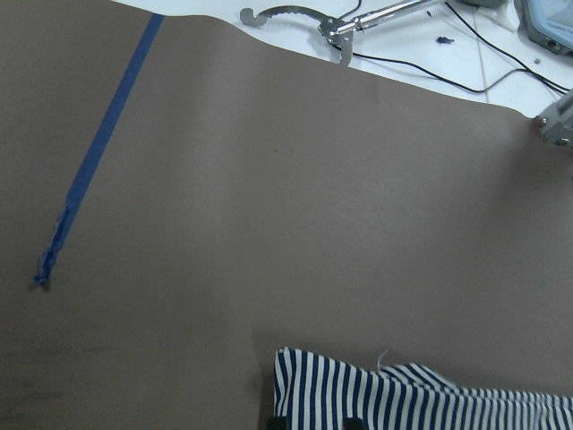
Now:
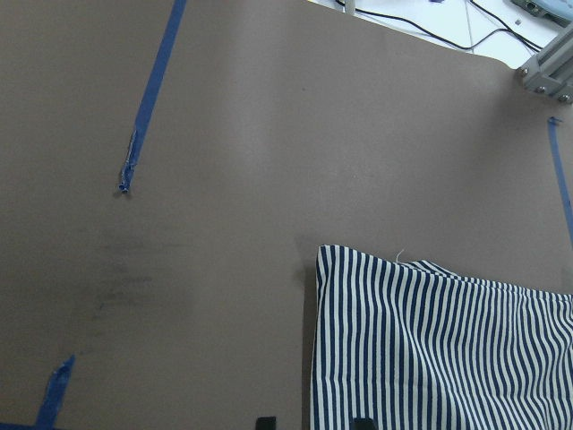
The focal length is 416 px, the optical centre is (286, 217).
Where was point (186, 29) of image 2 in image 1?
[142, 86]
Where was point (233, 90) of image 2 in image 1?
[190, 154]
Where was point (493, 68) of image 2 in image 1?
[506, 118]
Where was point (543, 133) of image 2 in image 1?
[567, 192]
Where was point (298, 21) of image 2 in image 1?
[275, 73]
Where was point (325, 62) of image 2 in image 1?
[304, 118]
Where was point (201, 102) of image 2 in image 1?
[150, 171]
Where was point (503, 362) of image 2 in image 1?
out of view
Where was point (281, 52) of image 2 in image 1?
[252, 109]
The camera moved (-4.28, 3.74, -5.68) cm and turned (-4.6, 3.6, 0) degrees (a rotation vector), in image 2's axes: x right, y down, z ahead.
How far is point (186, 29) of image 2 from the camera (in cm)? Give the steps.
Same point in image 1: (142, 86)
Lens distortion: small
With the camera's turn undone = (142, 86) rotated by (4.6, -3.6, 0) degrees = (107, 44)
Shift in x = 107 - 186 = -79 px
Pixels from centre = 107 - 286 = -179 px
Depth = (focal length * move right - pixels from centre * move ahead) / shift = (416 * (-4.28) - (-179) * (-5.68)) / (-79) = (-1780.48 - 1016.72) / (-79) = -2797.2 / (-79) = 35.4 cm
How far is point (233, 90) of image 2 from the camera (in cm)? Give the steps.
Same point in image 1: (190, 154)
Lens distortion: small
With the camera's turn undone = (190, 154) rotated by (4.6, -3.6, 0) degrees = (160, 118)
Shift in x = 160 - 233 = -73 px
Pixels from centre = 160 - 286 = -126 px
Depth = (focal length * move right - pixels from centre * move ahead) / shift = (416 * (-4.28) - (-126) * (-5.68)) / (-73) = (-1780.48 - 715.68) / (-73) = -2496.16 / (-73) = 34.2 cm
